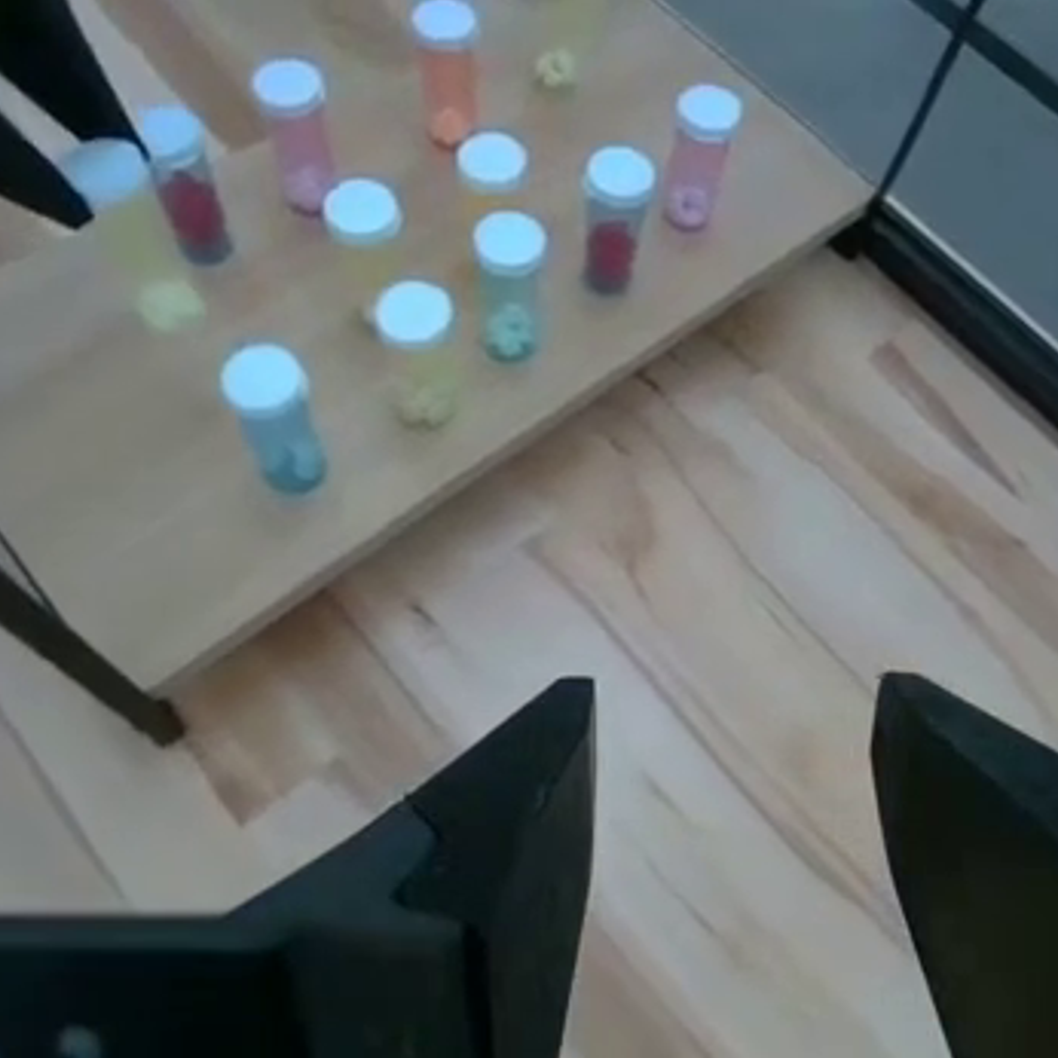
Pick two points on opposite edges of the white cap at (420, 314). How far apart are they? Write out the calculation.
Real size ≈ 2.6 cm
Edge pixels: (374, 314), (451, 314)
Apparent size = 451 - 374 = 77 px
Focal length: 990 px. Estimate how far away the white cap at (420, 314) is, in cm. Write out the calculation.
Depth = focal length * real size / apparent size = 990 * 2.6 / 77 = 33.4 cm
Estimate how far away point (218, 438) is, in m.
0.385
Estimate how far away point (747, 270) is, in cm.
46.0
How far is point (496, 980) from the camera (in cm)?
6.5
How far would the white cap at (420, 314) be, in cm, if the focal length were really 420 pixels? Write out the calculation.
Depth = focal length * real size / apparent size = 420 * 2.6 / 77 = 14.2 cm
